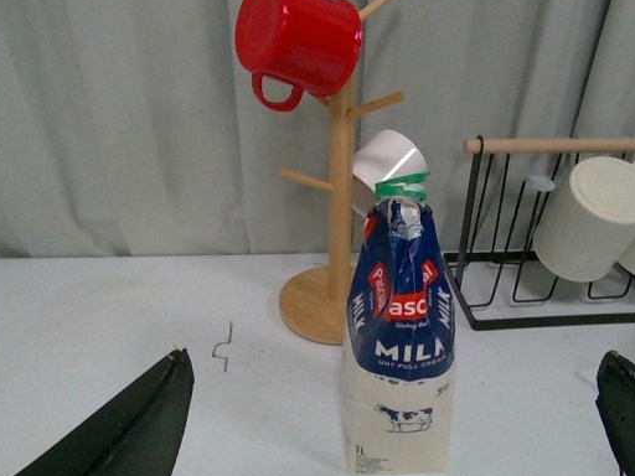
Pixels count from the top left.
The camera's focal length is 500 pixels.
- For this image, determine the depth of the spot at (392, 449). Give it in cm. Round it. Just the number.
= 33
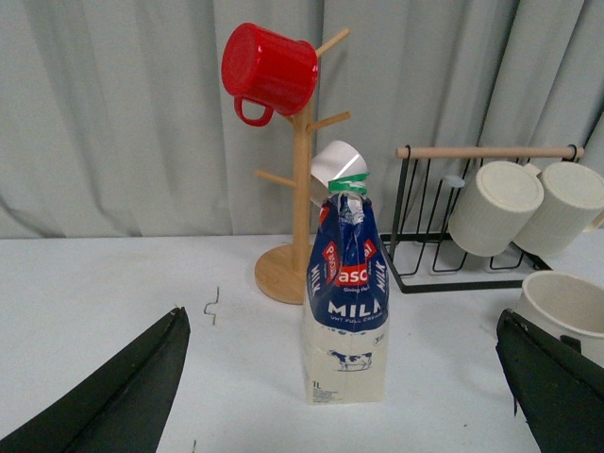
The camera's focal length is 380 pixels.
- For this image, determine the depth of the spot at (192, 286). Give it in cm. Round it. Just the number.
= 51
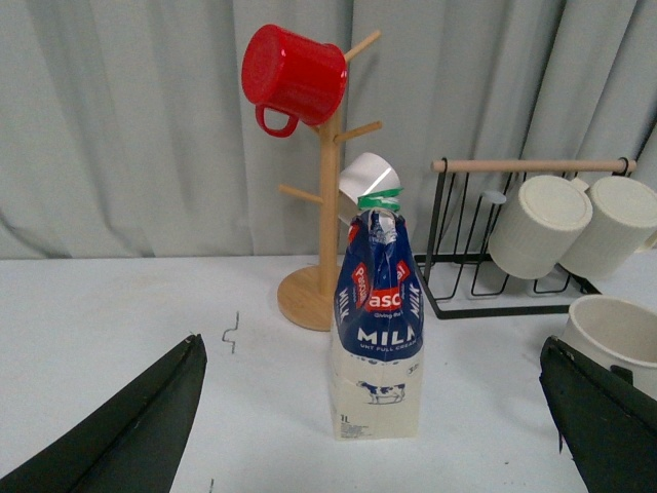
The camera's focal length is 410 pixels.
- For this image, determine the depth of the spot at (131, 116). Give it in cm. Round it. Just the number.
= 47
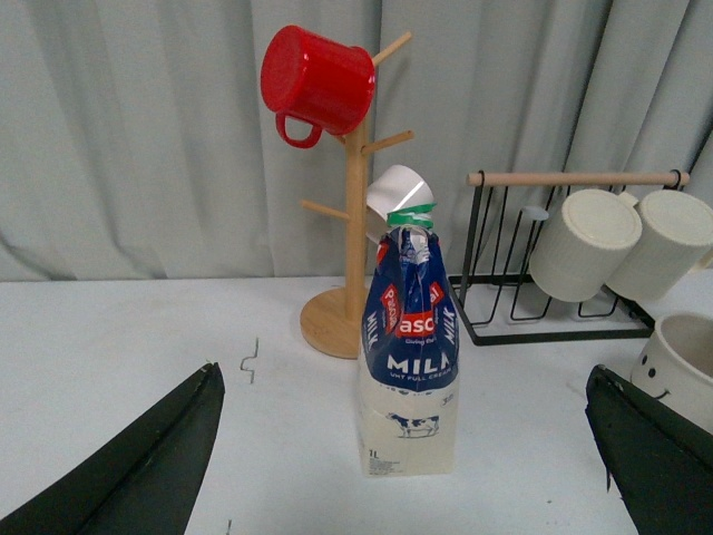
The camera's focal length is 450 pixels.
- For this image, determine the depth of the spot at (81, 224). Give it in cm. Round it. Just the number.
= 54
